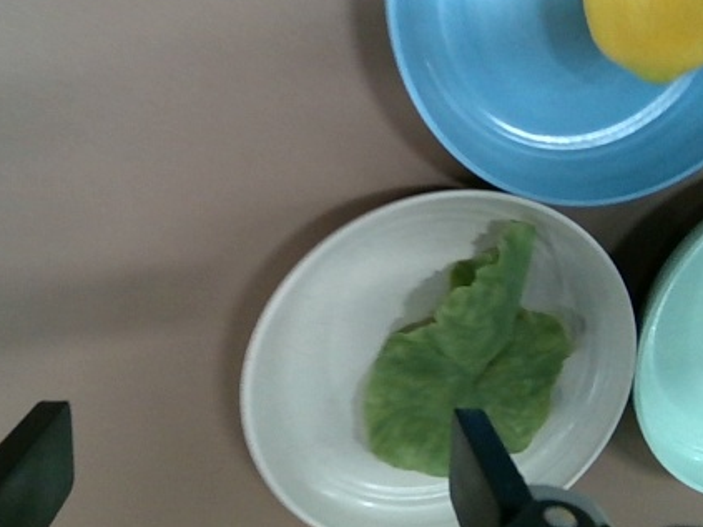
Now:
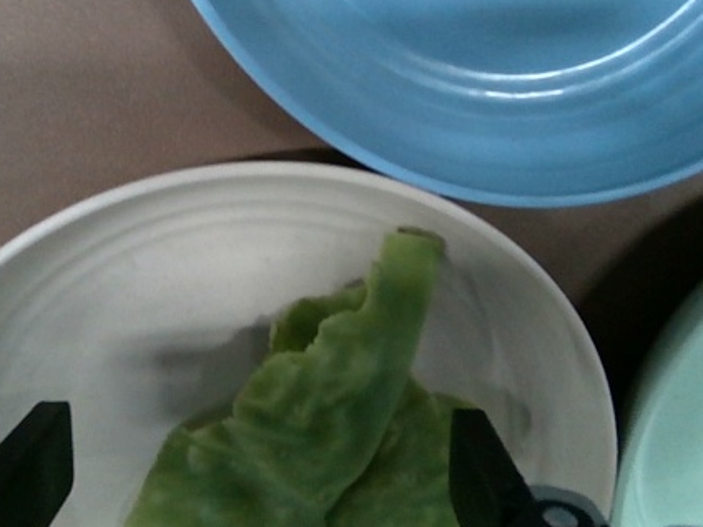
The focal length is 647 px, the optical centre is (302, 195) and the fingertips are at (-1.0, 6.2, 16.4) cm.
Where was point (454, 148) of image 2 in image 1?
[544, 176]
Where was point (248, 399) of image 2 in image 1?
[445, 310]
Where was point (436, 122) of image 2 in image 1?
[534, 163]
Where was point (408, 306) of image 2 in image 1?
[520, 262]
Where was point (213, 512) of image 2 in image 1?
[413, 381]
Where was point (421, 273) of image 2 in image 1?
[526, 244]
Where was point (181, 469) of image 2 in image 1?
[394, 358]
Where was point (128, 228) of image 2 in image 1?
[374, 227]
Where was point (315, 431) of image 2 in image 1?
[476, 329]
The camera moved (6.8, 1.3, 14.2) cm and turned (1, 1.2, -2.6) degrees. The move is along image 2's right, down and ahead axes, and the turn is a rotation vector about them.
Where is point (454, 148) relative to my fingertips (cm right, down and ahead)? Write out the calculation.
In image 1: (544, 176)
Lens distortion: small
Corrected for the turn = (544, 176) rotated by (-1, -1.2, 2.6) degrees = (529, 198)
Shift in x = 529 - 454 = 75 px
Pixels from centre = 529 - 302 = 227 px
Depth = (focal length * move right - pixels from centre * move ahead) / shift = (647 * 6.8 - 227 * 14.2) / 75 = (4399.6 - 3223.4) / 75 = 1176.2 / 75 = 15.7 cm
Right of the camera = (x - centre x) * depth / focal length = (454 - 302) * 15.7 / 647 = 3.7 cm
Down from the camera = (y - centre y) * depth / focal length = (148 - 195) * 15.7 / 647 = -1.1 cm
Offset = (right, down, depth) - fingertips = (3.7, -1.1, 15.7) - (-1.0, 6.2, 16.4) = (4.7, -7.3, -0.7) cm
Between the fingers? no
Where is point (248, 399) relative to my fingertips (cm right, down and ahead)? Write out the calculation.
In image 1: (445, 310)
Lens distortion: small
Corrected for the turn = (445, 310) rotated by (-1, -1.2, 2.6) degrees = (426, 327)
Shift in x = 426 - 248 = 178 px
Pixels from centre = 426 - 302 = 124 px
Depth = (focal length * move right - pixels from centre * move ahead) / shift = (647 * 6.8 - 124 * 14.2) / 178 = (4399.6 - 1760.8) / 178 = 2638.8 / 178 = 14.8 cm
Right of the camera = (x - centre x) * depth / focal length = (248 - 302) * 14.8 / 647 = -1.2 cm
Down from the camera = (y - centre y) * depth / focal length = (399 - 195) * 14.8 / 647 = 4.7 cm
Offset = (right, down, depth) - fingertips = (-1.2, 4.7, 14.8) - (-1.0, 6.2, 16.4) = (-0.2, -1.5, -1.6) cm
Between the fingers? maybe
